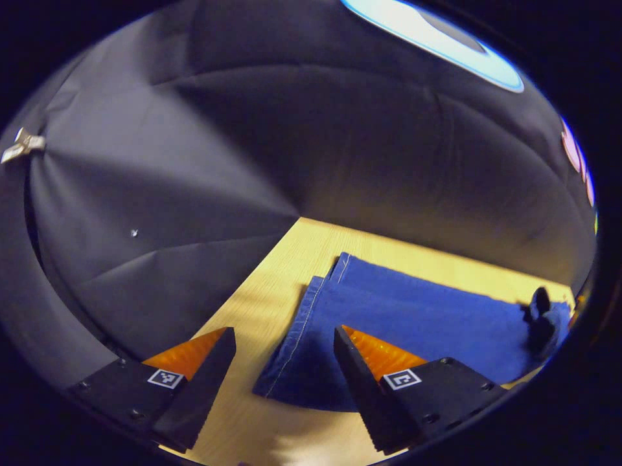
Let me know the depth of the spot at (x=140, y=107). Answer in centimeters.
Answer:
18 cm
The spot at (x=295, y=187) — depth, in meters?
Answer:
0.34 m
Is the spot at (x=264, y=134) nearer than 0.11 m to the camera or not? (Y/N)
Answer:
N
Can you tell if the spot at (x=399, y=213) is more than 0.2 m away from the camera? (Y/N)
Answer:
Y
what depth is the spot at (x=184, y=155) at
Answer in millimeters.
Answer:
259 mm
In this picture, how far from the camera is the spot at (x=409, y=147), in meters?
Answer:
0.24 m
